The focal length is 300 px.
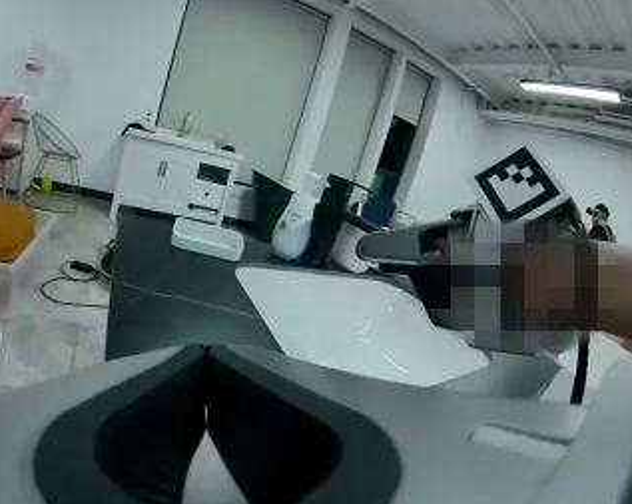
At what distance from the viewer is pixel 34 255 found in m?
1.01

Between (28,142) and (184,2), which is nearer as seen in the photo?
(28,142)

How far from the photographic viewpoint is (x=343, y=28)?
3.01 meters

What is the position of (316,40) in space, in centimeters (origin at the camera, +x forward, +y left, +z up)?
(304.2, -15.4, 238.2)

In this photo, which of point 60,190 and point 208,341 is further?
point 60,190

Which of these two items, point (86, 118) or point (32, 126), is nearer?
point (32, 126)

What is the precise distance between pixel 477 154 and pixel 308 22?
11.869 ft

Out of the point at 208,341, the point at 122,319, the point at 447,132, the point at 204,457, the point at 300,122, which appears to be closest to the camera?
the point at 204,457

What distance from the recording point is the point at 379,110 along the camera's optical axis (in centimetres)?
378.9

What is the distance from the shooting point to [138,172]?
2.04 metres

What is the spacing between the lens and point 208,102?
8.729 ft

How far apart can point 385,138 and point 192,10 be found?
2.79 metres

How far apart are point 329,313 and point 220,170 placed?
222.2cm

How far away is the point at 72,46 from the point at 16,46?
53.4cm

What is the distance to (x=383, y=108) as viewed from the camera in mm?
3745

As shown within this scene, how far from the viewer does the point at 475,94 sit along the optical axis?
15.008ft

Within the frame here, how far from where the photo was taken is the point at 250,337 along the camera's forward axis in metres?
0.33

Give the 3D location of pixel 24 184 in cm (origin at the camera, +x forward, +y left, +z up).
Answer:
(170.6, 241.9, 51.5)

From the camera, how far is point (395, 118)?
4.08 m

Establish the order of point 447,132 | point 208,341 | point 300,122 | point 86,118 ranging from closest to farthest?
point 208,341 → point 86,118 → point 300,122 → point 447,132

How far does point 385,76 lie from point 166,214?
3253mm

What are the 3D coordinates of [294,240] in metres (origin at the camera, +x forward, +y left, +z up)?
(0.579, 0.040, 0.022)

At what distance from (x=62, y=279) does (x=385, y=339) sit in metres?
1.54
